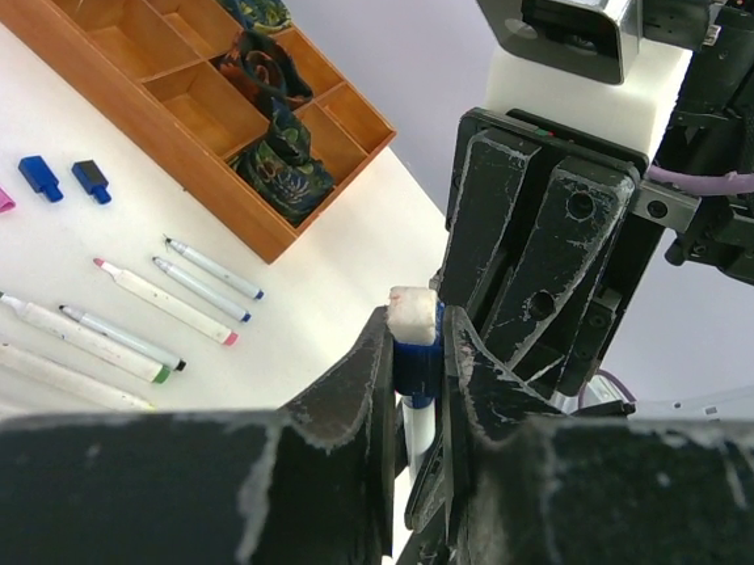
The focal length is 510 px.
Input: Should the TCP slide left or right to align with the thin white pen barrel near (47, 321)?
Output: left
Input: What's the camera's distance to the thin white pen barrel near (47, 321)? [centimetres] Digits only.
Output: 31.0
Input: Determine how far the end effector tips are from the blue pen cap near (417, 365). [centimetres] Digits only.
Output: 3.0
